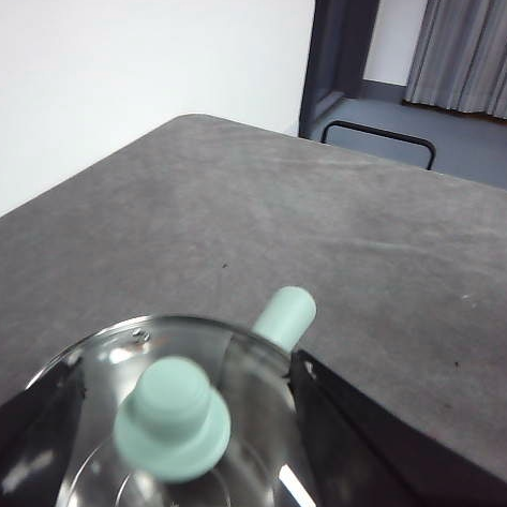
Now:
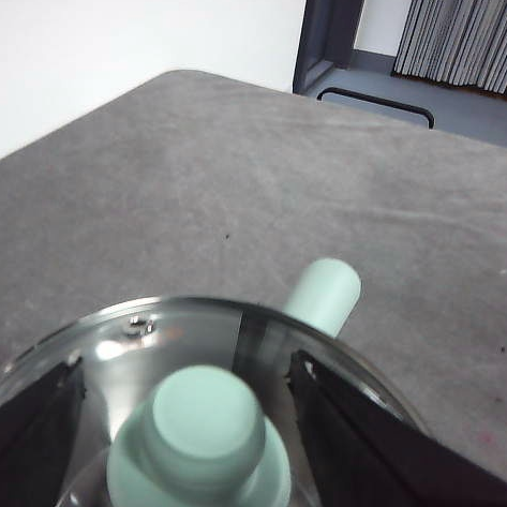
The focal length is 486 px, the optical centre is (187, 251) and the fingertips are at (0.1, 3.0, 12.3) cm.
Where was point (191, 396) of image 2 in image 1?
[164, 375]
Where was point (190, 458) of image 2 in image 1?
[162, 410]
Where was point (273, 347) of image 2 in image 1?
[245, 357]
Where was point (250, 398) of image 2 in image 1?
[202, 376]
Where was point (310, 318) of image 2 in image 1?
[272, 334]
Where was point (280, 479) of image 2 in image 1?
[223, 429]
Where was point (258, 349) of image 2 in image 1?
[234, 358]
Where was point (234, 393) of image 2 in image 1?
[192, 373]
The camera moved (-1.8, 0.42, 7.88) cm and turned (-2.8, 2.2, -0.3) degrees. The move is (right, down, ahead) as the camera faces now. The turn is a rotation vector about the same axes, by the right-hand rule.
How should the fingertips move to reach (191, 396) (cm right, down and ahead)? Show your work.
In image 1: (164, 375)
Lens distortion: small
Corrected for the turn = (164, 375) rotated by (2.8, -2.2, 0.3) degrees = (145, 350)
Shift in x = 145 - 191 = -46 px
Pixels from centre = 145 - 187 = -42 px
Depth = (focal length * move right - pixels from centre * move ahead) / shift = (486 * (-1.8) - (-42) * 7.88) / (-46) = (-874.8 - (-330.96)) / (-46) = -543.84 / (-46) = 11.8 cm
Right of the camera = (x - centre x) * depth / focal length = (191 - 187) * 11.8 / 486 = 0.1 cm
Down from the camera = (y - centre y) * depth / focal length = (396 - 251) * 11.8 / 486 = 3.5 cm
From the fingertips = (right, down, depth) - fingertips = (0.1, 3.5, 11.8) - (0.1, 3.0, 12.3) = (0.0, 0.5, -0.5) cm
Is that point where the fingertips would close? yes
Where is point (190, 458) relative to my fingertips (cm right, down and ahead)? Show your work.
In image 1: (162, 410)
Lens distortion: small
Corrected for the turn = (162, 410) rotated by (2.8, -2.2, 0.3) degrees = (143, 384)
Shift in y = 384 - 458 = -74 px
Pixels from centre = 384 - 251 = 133 px
Depth = (focal length * move down - pixels from centre * move ahead) / shift = (486 * 0.42 - 133 * 7.88) / (-74) = (204.12 - 1048.04) / (-74) = -843.92 / (-74) = 11.4 cm
Right of the camera = (x - centre x) * depth / focal length = (190 - 187) * 11.4 / 486 = 0.1 cm
Down from the camera = (y - centre y) * depth / focal length = (458 - 251) * 11.4 / 486 = 4.9 cm
From the fingertips = (right, down, depth) - fingertips = (0.1, 4.9, 11.4) - (0.1, 3.0, 12.3) = (0.0, 1.9, -0.9) cm
Is that point where the fingertips would close? maybe
